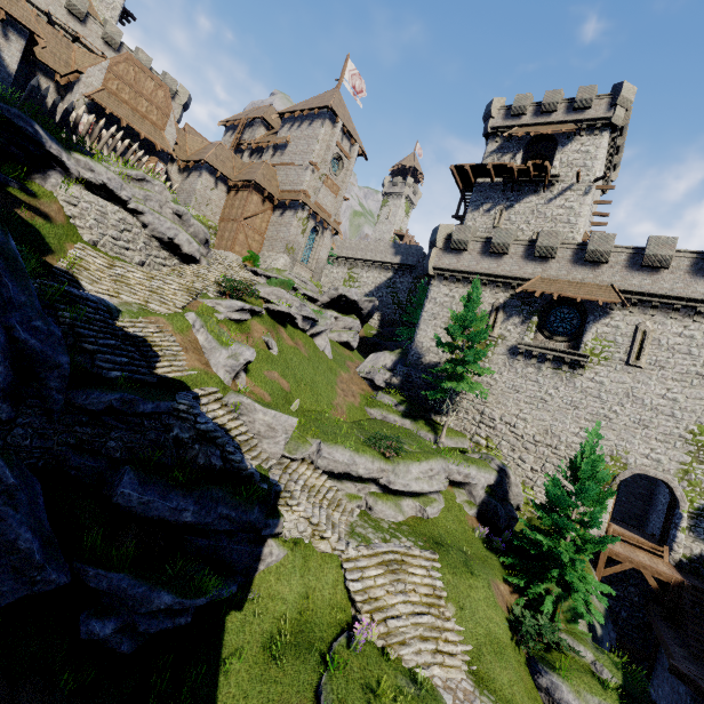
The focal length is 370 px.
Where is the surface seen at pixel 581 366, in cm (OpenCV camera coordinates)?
(1427, 88, 2261)

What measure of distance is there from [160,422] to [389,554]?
30.9 ft

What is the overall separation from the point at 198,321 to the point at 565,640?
19.2 metres

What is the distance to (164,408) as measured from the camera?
35.5ft

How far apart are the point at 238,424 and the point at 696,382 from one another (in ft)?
79.4

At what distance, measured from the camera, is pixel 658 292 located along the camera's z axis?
2125 cm

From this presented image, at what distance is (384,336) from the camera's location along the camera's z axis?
42.6 metres

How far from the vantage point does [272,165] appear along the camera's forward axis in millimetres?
36190

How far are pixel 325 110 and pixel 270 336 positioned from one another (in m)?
25.2

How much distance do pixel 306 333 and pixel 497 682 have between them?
68.4 ft

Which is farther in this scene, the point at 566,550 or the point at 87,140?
the point at 87,140

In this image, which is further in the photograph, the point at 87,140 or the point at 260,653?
the point at 87,140

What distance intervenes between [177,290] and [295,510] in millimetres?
12073

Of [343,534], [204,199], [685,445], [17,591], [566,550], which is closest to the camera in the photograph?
[17,591]

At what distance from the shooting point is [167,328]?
50.8 feet

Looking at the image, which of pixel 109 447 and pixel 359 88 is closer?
pixel 109 447

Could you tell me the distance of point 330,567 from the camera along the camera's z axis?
493 inches

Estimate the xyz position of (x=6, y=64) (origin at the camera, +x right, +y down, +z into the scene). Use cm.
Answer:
(-1945, -1619, 2076)

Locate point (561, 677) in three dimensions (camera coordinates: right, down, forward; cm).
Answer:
(691, 1070, 1200)

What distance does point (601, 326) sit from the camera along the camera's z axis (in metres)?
22.7

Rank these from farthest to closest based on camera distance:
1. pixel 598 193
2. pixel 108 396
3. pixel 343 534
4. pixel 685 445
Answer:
pixel 598 193 > pixel 685 445 > pixel 343 534 > pixel 108 396

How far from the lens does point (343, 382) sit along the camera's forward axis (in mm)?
26127

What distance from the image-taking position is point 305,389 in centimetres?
2143
